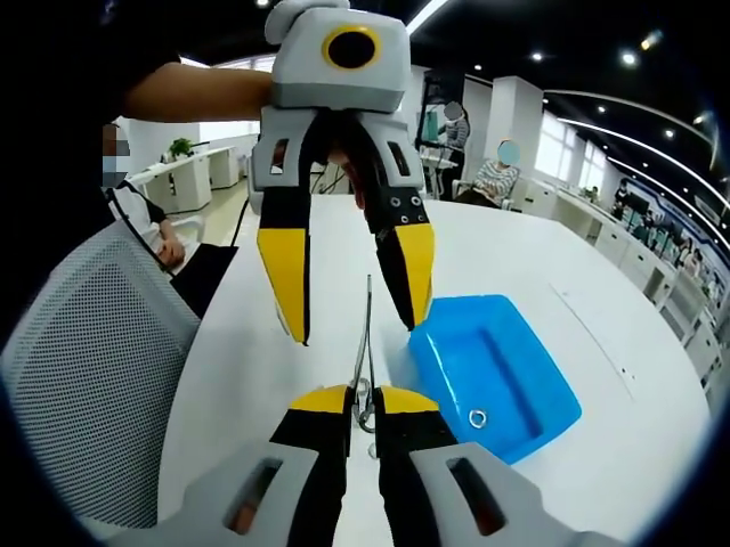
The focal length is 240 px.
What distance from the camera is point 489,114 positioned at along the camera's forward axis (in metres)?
3.284

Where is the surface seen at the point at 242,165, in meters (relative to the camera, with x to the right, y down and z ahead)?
(-2.283, -2.085, 3.662)

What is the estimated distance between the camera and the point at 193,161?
222.6 centimetres

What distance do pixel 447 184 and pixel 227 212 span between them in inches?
98.59

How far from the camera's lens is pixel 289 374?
8.09 inches

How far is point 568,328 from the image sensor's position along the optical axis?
0.278 m

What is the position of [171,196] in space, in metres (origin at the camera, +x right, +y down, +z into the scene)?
(-2.769, -1.173, 2.445)

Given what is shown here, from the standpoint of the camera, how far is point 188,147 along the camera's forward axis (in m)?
2.423

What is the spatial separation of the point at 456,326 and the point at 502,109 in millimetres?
4397

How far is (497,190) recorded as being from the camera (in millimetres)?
1847

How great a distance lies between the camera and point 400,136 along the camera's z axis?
0.413 feet

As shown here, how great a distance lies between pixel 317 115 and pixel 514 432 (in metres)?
0.292

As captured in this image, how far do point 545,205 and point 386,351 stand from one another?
3286 mm

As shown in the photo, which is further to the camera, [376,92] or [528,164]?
[528,164]

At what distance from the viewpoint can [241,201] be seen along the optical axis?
9.241ft

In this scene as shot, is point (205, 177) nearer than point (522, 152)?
Yes

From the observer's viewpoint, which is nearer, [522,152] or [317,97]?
[317,97]

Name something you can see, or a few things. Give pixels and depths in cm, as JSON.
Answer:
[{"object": "container", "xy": [493, 374], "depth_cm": 21.6}]
